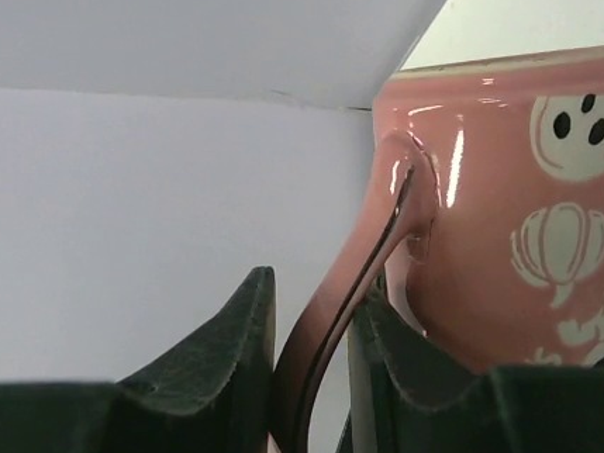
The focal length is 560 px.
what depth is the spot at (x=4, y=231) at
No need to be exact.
That's 32 in.
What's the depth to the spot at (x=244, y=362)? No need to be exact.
The camera is 3 in from the spot at (x=244, y=362).
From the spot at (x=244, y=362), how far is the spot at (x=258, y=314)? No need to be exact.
It comes to 1 in.
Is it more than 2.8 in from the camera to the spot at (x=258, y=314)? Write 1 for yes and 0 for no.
1
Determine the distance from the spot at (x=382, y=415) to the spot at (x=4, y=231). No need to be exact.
Somewhere around 34 in.
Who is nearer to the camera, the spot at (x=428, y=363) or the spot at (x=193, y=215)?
the spot at (x=428, y=363)
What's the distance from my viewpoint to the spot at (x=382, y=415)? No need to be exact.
Close to 3 in.
